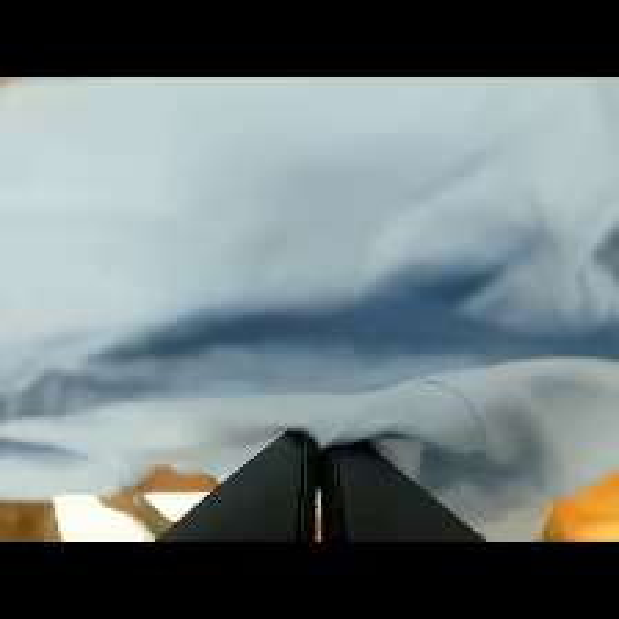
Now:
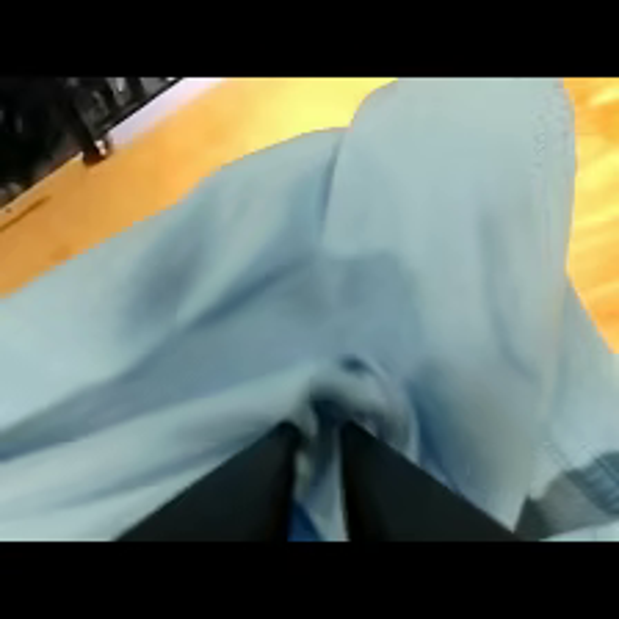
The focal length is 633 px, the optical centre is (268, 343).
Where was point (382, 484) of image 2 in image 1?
on the gripper
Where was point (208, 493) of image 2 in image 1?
on the gripper
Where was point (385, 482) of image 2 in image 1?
on the gripper
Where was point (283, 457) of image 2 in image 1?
on the gripper
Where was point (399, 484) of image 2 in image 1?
on the gripper
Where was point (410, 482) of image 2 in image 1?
on the gripper
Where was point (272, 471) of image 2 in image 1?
on the gripper
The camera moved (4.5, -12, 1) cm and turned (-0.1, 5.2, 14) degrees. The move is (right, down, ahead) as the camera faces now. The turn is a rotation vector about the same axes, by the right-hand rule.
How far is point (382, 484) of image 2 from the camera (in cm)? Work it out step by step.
Match in image 1: it moves with the camera, so can't triangulate
Depth ≈ 12.2 cm
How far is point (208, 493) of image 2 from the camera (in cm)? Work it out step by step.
Match in image 1: it moves with the camera, so can't triangulate
Depth ≈ 11.6 cm
